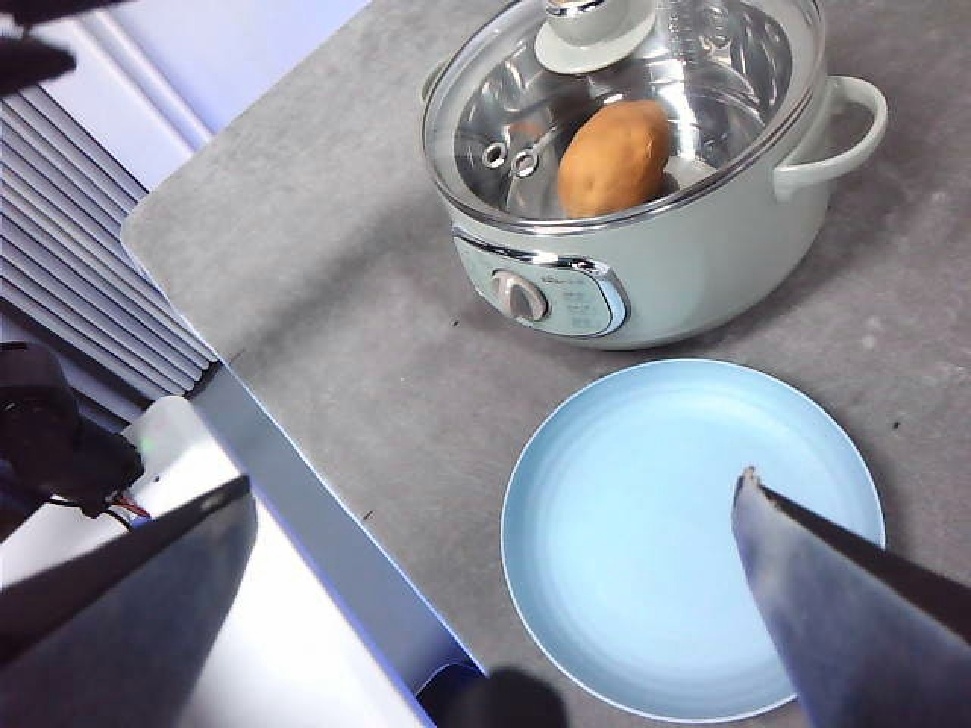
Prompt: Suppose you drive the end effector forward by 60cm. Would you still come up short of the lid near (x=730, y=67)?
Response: no

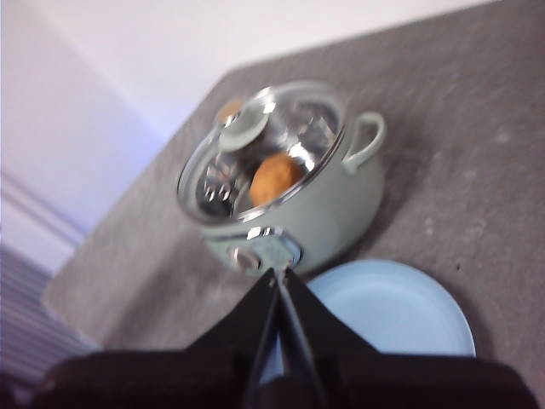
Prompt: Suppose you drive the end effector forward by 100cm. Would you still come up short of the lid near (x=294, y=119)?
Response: no

